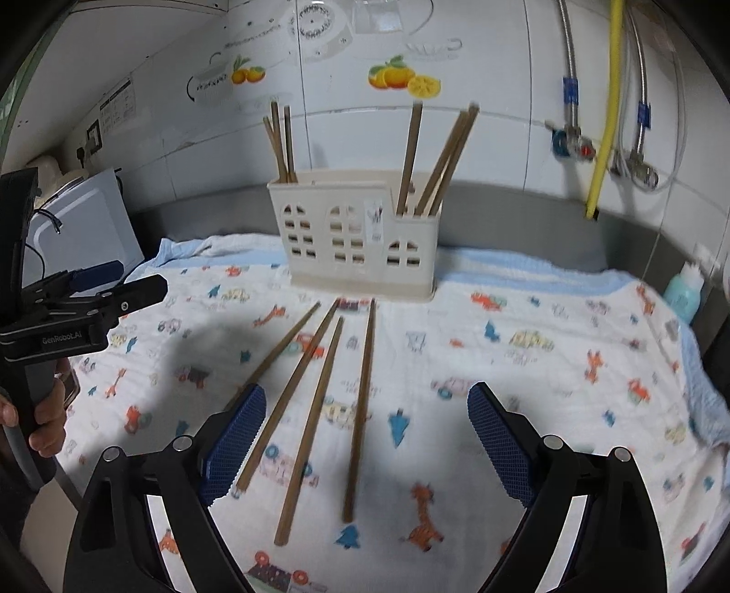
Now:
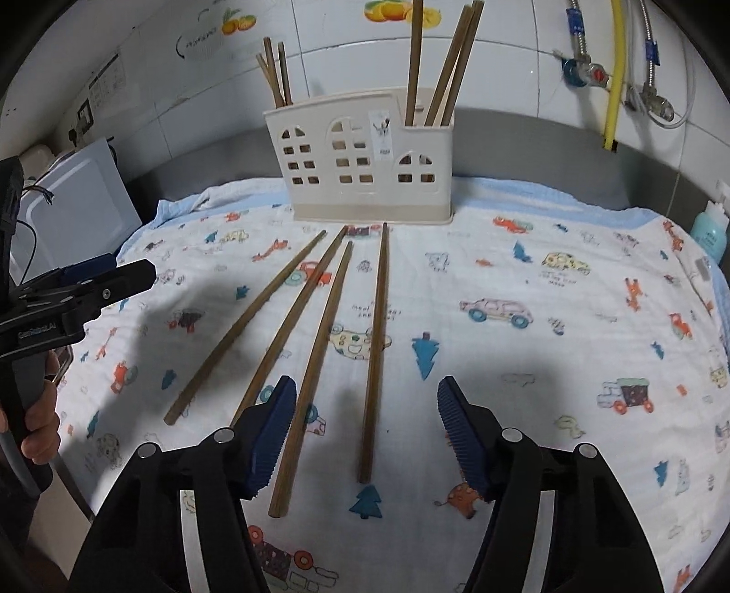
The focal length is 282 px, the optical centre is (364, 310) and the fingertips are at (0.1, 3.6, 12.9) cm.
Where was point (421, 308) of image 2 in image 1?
[398, 386]
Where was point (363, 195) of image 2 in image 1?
[355, 272]
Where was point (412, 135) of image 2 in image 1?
[402, 225]
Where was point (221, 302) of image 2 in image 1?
[227, 364]
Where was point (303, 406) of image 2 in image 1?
[301, 463]
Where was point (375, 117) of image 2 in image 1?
[369, 206]
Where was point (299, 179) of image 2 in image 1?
[298, 251]
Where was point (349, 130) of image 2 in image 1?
[346, 215]
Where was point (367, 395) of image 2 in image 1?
[351, 456]
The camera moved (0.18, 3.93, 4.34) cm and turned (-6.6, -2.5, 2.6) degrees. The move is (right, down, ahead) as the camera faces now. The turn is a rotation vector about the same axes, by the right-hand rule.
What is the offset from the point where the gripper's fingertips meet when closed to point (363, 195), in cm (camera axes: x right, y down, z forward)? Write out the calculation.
Match in image 1: (355, 272)
Lens distortion: too large to triangulate
Depth: about 27.9 cm
Right of the camera: about -0.1 cm
Down from the camera: about -12.1 cm
Offset = (right, down, depth) - fingertips = (-0.1, -12.1, 27.9) - (0.1, 3.6, 12.9) = (-0.2, -15.7, 15.0) cm
Between the fingers? no
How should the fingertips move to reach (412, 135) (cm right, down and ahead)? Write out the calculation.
Match in image 1: (402, 225)
Lens distortion: too large to triangulate
Depth: about 21.8 cm
Right of the camera: about 4.4 cm
Down from the camera: about -15.9 cm
Offset = (right, down, depth) - fingertips = (4.4, -15.9, 21.8) - (0.1, 3.6, 12.9) = (4.3, -19.5, 8.9) cm
Between the fingers? no
